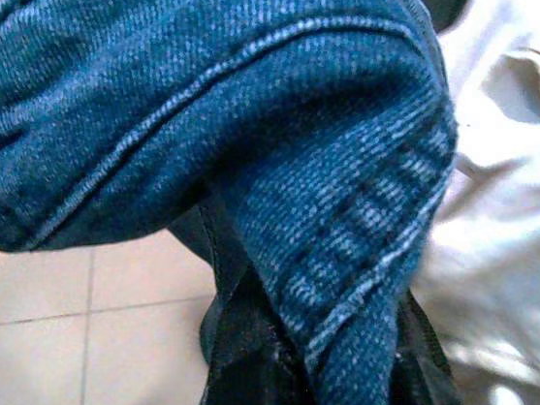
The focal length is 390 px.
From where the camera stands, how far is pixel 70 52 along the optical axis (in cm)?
6.4

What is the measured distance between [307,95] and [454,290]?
19.7 cm

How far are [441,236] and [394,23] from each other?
19.1 cm

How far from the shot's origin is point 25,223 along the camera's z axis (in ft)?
0.227

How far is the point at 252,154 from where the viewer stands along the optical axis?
6.0 centimetres

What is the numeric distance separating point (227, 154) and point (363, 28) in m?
0.028

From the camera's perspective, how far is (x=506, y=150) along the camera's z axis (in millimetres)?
255

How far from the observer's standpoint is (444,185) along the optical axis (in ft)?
0.204

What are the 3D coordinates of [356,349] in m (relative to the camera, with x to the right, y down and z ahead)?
(0.012, 0.021, 0.057)

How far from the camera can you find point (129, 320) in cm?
84.9

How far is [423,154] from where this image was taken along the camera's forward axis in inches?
2.36

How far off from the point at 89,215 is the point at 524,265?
0.663 ft

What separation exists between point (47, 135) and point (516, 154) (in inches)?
10.68

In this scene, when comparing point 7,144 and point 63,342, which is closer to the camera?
point 7,144

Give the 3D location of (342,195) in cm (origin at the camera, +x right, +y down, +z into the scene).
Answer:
(1.0, -0.1, 5.7)

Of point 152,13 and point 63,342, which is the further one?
point 63,342

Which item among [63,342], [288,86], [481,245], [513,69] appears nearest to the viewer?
[288,86]

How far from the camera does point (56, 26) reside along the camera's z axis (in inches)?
2.46

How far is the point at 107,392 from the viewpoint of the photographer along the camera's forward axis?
0.740 meters

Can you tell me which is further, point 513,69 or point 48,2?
point 513,69

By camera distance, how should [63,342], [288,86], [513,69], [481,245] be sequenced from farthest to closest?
[63,342], [513,69], [481,245], [288,86]

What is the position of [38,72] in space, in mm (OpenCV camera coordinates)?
(-39, -22, 65)
